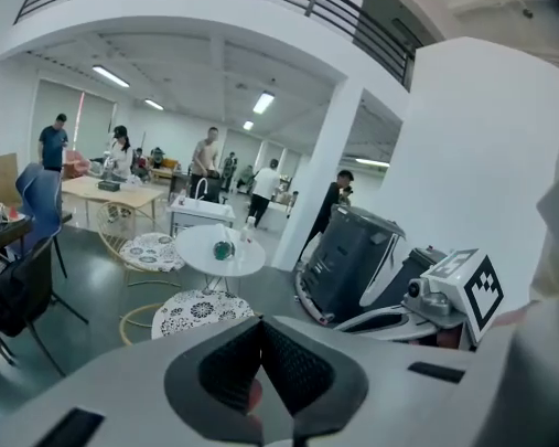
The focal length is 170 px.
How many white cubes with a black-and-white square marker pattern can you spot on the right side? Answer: There is one white cube with a black-and-white marker pattern on the right.
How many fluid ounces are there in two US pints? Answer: Two US pints make 32 US fluid ounces.
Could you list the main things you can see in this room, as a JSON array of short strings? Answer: ["people", "round white table", "chairs with patterned seats", "blue chair", "wooden-topped table", "white sink unit with a faucet", "large dark grey bin-like machine", "white cube with a black-and-white marker", "ceiling lights", "white pillar", "upper-level railing", "black gripper fingers"]
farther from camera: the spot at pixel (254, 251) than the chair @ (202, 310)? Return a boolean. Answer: True
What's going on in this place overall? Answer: This is a wide-angle view of a bright, open indoor space with white walls, a grey floor and an upper level with a railing. Several people are standing around near tables in the background, while patterned seats and a small round white table sit closer to the camera. The dark fingers of a gripper show at the bottom, and bulky dark grey equipment stands on the right.
